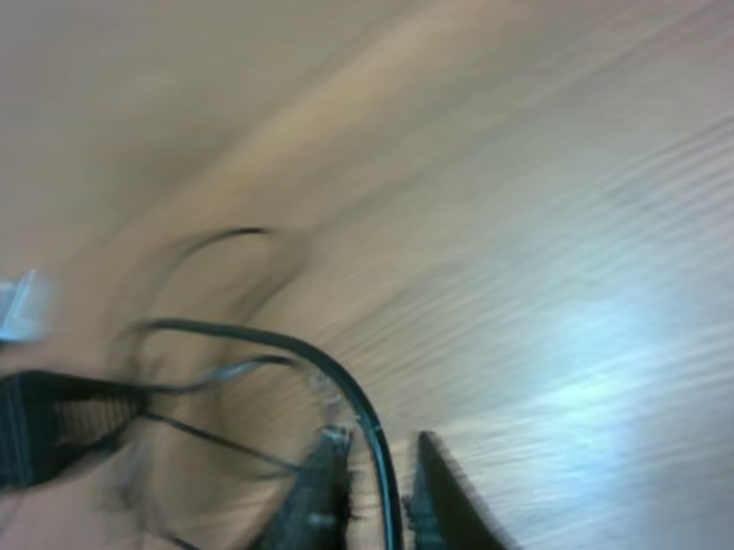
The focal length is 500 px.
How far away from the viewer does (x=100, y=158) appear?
551 millimetres

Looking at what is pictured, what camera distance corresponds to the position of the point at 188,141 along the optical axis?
564 mm

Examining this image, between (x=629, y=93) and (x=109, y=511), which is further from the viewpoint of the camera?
(x=109, y=511)

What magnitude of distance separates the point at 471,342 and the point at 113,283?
468 millimetres

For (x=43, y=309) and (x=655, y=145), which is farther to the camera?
(x=43, y=309)

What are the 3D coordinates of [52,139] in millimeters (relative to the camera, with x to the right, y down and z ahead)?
(-319, -138, 514)

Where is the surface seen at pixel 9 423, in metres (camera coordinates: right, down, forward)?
(-0.201, 0.084, 0.287)

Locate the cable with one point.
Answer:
(347, 388)

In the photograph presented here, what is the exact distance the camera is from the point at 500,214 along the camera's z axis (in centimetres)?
38.5

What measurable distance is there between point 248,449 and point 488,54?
41.6 cm

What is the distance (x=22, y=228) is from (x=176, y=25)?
13.83 inches

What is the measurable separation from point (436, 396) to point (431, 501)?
32.8 cm

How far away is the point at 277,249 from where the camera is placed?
1.635 feet

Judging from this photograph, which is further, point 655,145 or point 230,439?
point 230,439

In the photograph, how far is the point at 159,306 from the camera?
57.4 centimetres

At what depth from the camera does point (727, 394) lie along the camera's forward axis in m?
0.289

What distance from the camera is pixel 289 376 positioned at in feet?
1.510

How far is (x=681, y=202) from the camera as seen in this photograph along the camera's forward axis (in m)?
0.321
